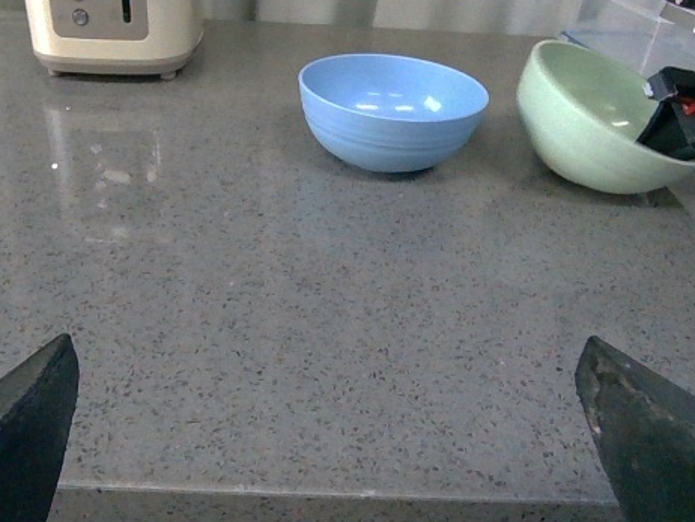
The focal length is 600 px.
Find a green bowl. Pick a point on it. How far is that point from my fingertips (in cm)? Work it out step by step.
Where the fingertips would meet: pixel (318, 358), depth ≈ 10.2 cm
Green bowl: pixel (588, 88), depth ≈ 48.3 cm
Forward = object depth - fingertip depth = 48.3 - 10.2 = 38.1 cm
Right of the fingertips ≈ 25.3 cm
Down from the fingertips ≈ -13.8 cm
Total distance = √(forward² + right² + down²) = √(38.1² + 25.3² + (-13.8)²) = 47.8 cm
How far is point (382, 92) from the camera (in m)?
0.492
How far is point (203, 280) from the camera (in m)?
0.323
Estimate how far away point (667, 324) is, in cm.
31.1
